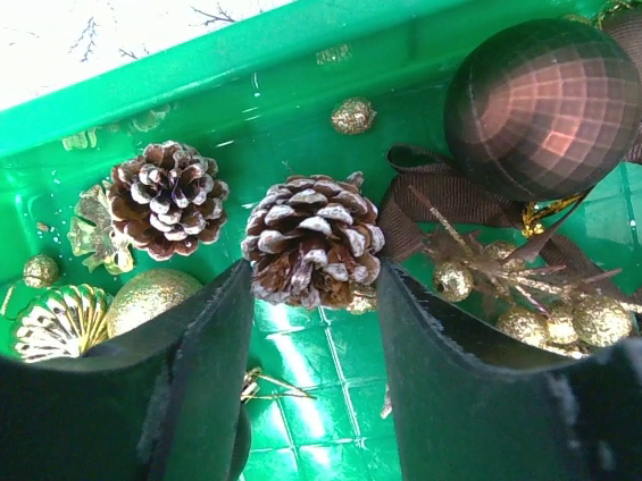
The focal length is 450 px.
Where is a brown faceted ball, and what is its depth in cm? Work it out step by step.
Pixel: (544, 100)
Endpoints: (543, 19), (543, 200)
Size in pixels = 200 − 19 = 181 px
Physical size ≈ 4.5 cm
Distance from the camera = focal length × physical size ÷ size in pixels = 450 × 4.5 ÷ 181 = 11.2 cm
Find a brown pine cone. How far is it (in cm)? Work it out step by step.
Pixel: (168, 196)
Endpoints: (144, 152), (193, 251)
Size in pixels = √((193 − 144)² + (251 − 152)²) = 110 px
Physical size ≈ 3.6 cm
Distance from the camera = focal length × physical size ÷ size in pixels = 450 × 3.6 ÷ 110 = 14.7 cm
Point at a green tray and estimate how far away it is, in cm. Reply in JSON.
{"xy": [249, 92], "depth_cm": 12.3}
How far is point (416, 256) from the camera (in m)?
0.157
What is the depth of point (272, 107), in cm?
15.0
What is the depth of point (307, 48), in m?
0.096
